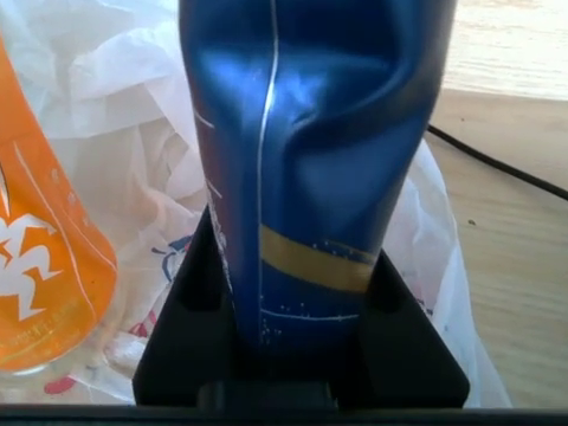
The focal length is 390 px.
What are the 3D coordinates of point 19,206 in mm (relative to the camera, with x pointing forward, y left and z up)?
(105, 77, 2)

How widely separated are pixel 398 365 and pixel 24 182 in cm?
10.8

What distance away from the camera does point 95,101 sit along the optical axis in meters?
0.188

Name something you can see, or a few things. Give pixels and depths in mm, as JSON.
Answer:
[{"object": "pouch", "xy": [310, 141], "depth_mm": 48}]

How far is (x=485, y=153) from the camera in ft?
0.888

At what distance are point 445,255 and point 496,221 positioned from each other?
0.296 feet

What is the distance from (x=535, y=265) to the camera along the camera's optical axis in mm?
200

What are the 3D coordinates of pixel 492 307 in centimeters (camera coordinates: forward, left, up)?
(18.3, -9.3, -4.2)

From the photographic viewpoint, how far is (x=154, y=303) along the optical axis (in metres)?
0.174

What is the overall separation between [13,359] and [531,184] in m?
0.282

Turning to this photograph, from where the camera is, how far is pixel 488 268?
19.9 centimetres

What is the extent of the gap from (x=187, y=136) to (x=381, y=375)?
0.168 metres

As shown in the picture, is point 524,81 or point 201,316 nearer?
point 201,316

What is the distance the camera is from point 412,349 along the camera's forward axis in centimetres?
7.5

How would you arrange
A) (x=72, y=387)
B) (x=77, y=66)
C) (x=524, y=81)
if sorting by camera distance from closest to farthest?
(x=72, y=387) < (x=77, y=66) < (x=524, y=81)

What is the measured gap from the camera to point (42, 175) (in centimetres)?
11.4

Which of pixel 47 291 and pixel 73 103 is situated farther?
pixel 73 103

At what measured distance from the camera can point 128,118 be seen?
0.201m
